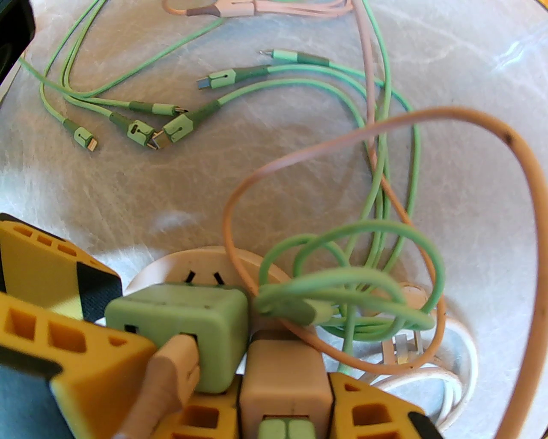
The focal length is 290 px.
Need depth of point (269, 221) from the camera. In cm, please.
Close to 14.5 centimeters.
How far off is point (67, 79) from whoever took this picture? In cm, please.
It's about 13.6 centimeters away.
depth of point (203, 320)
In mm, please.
The depth is 71 millimeters.
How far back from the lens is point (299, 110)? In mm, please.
Point (299, 110) sits about 143 millimeters away.
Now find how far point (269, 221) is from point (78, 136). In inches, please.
It's about 5.1 inches.
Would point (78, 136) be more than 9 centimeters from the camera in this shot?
Yes
